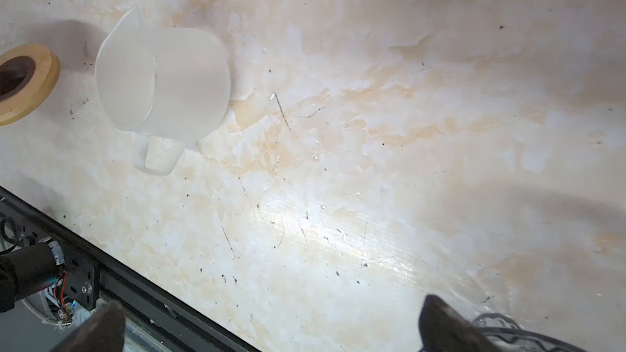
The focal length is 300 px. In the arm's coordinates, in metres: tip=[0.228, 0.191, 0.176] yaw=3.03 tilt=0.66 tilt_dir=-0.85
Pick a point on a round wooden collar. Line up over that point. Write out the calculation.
Round wooden collar: pixel (22, 72)
Spot straight below the gripper: (371, 203)
Gap right in the image ≈ -0.361 m
Gap up in the image ≈ 0.116 m
Image right, in the arm's axes = (cos(yaw), sin(yaw)) = (cos(3.03), sin(3.03)) = (-0.994, 0.111)
Image up, in the arm's axes = (-sin(yaw), cos(yaw)) = (-0.111, -0.994)
Move = gap right · image right + gap up · image up = -0.361 · (-0.994, 0.111) + 0.116 · (-0.111, -0.994) = (0.346, -0.155) m
Target = tip + move = (0.228, 0.191) + (0.346, -0.155) = (0.574, 0.036) m
Length of the move = √(0.346² + (-0.155)²) = 0.379 m
Lined up before the move (within 0.02 m)? 0.379 ≥ 0.02, so no
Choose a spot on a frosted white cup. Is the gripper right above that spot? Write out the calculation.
Frosted white cup: pixel (162, 70)
Spot straight below the gripper: (371, 203)
Gap right in the image ≈ -0.141 m
Gap up in the image ≈ 0.098 m
Image right, in the arm's axes = (cos(yaw), sin(yaw)) = (cos(3.03), sin(3.03)) = (-0.994, 0.111)
Image up, in the arm's axes = (-sin(yaw), cos(yaw)) = (-0.111, -0.994)
Move = gap right · image right + gap up · image up = -0.141 · (-0.994, 0.111) + 0.098 · (-0.111, -0.994) = (0.129, -0.113) m
Target = tip + move = (0.228, 0.191) + (0.129, -0.113) = (0.357, 0.078) m
Length of the move = √(0.129² + (-0.113)²) = 0.171 m
Lined up (within 0.02 m)? 0.171 ≥ 0.02, so no
